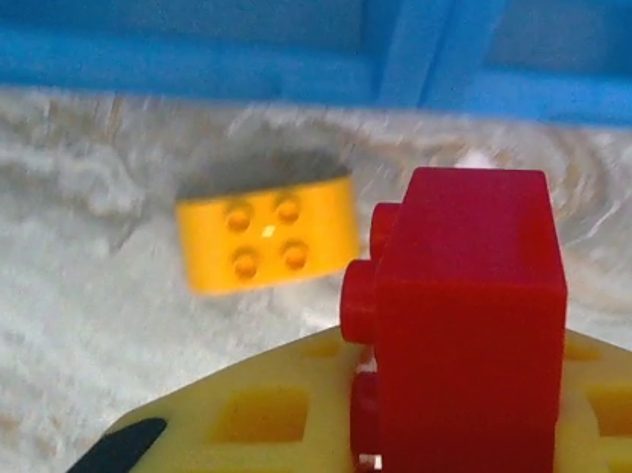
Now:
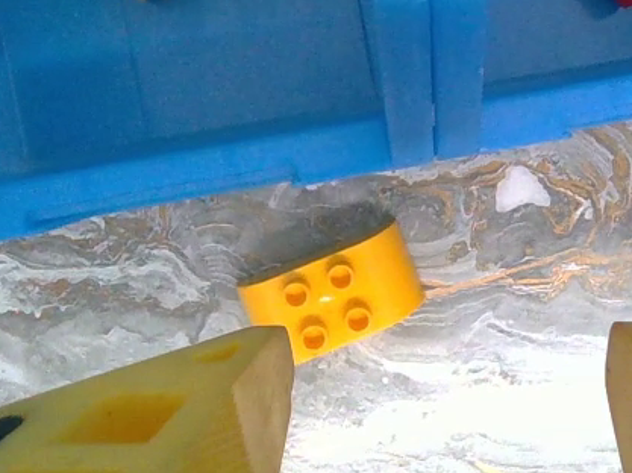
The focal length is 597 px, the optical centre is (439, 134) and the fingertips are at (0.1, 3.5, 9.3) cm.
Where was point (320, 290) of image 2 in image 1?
[264, 222]
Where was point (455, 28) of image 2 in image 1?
out of view
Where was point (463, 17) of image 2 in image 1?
out of view
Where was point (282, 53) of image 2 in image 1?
out of view
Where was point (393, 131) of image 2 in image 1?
[389, 69]
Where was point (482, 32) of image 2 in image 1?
out of view
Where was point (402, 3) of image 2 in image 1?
out of view
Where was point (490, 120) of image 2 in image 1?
[478, 89]
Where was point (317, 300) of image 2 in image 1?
[259, 232]
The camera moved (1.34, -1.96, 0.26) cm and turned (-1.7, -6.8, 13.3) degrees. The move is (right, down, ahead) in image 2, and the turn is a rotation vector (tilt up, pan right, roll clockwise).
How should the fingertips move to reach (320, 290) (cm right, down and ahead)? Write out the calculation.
In image 1: (264, 222)
Lens distortion: small
Corrected for the turn = (264, 222) rotated by (1.7, 6.8, -13.3) degrees = (361, 231)
Parallax in y = 231 - 290 = -59 px
Pixels from centre = 231 - 134 = 97 px
Depth = (focal length * move down - pixels from centre * move ahead) / parallax = (597 * (-1.96) - 97 * 0.26) / (-59) = (-1170.12 - 25.22) / (-59) = -1195.34 / (-59) = 20.3 cm
Right of the camera = (x - centre x) * depth / focal length = (320 - 439) * 20.3 / 597 = -4.0 cm
Down from the camera = (y - centre y) * depth / focal length = (290 - 134) * 20.3 / 597 = 5.3 cm
From the fingertips = (right, down, depth) - fingertips = (-4.0, 5.3, 20.3) - (0.1, 3.5, 9.3) = (-4.1, 1.8, 11.0) cm
Is that point where the fingertips would close? no
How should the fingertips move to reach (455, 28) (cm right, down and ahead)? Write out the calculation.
In image 1: out of view, so can't triangulate
Depth by eye ~ 12.3 cm
Right of the camera = (x - centre x) * depth / focal length = (455 - 439) * 12.3 / 597 = 0.3 cm
Down from the camera = (y - centre y) * depth / focal length = (28 - 134) * 12.3 / 597 = -2.2 cm
From the fingertips = (right, down, depth) - fingertips = (0.3, -2.2, 12.3) - (0.1, 3.5, 9.3) = (0.2, -5.7, 3.0) cm
Is that point where the fingertips would close? no
